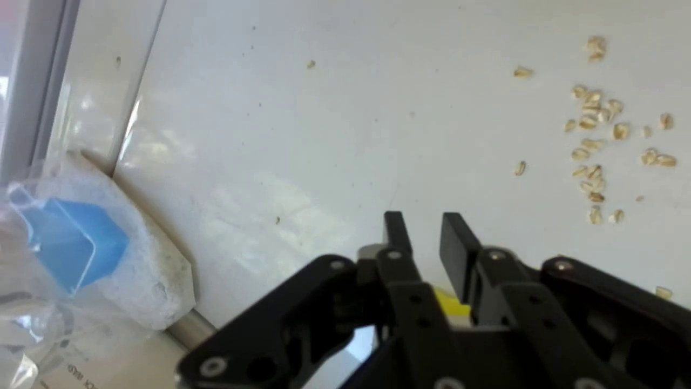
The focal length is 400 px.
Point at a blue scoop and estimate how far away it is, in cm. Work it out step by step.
Location: (78, 242)
Edges: (34, 252), (92, 204)
Size in the image = sqrt((92 - 34)**2 + (252 - 204)**2) = 75 px
True size ~ 7.3 cm
Distance from the camera = focal length * true size / size in the image = 400 * 7.3 / 75 = 38.9 cm
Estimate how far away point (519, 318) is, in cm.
9.1
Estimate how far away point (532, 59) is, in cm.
24.5
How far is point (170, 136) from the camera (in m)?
0.37
